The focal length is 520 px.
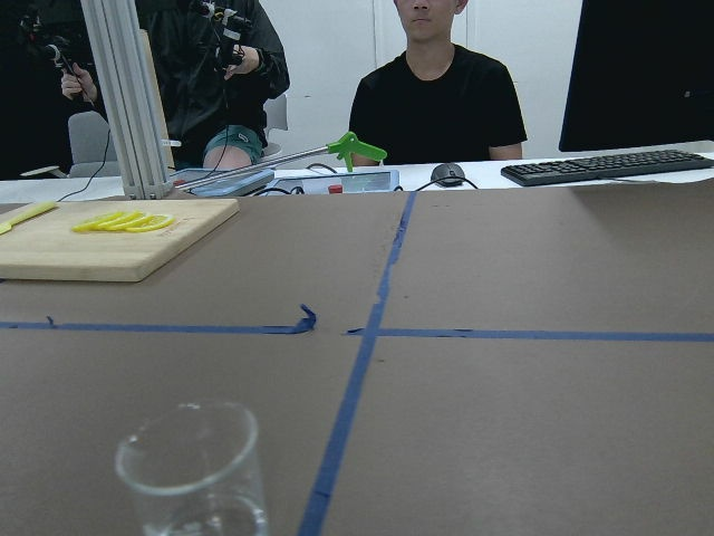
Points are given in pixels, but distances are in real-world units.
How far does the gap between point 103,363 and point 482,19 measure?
2.46 meters

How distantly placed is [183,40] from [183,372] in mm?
1684

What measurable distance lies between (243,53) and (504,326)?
155.9 centimetres

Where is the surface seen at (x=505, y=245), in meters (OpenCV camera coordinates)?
(0.149, -0.021, 0.520)

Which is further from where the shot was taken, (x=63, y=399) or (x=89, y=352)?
(x=89, y=352)

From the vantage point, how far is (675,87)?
725 millimetres

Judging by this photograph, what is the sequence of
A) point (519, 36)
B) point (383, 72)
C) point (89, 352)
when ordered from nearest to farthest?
1. point (89, 352)
2. point (383, 72)
3. point (519, 36)

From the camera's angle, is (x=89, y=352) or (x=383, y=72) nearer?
(x=89, y=352)

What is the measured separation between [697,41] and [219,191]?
909 millimetres

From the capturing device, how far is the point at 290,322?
40.1 centimetres

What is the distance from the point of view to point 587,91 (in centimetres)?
70.8

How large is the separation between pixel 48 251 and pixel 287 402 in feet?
1.27

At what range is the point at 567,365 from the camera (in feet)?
1.06

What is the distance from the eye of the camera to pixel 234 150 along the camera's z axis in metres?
1.70

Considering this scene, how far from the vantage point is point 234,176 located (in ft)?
3.87

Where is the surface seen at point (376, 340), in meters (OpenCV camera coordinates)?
(0.013, 0.053, 0.367)

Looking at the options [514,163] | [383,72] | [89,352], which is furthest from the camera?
[383,72]

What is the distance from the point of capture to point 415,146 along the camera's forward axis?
1.49m

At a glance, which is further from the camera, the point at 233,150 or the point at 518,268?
the point at 233,150

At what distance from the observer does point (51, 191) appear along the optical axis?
143.8cm

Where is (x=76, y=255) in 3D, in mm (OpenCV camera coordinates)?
(-290, -11, 531)

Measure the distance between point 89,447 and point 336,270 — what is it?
0.26 m

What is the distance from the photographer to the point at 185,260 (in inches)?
21.42
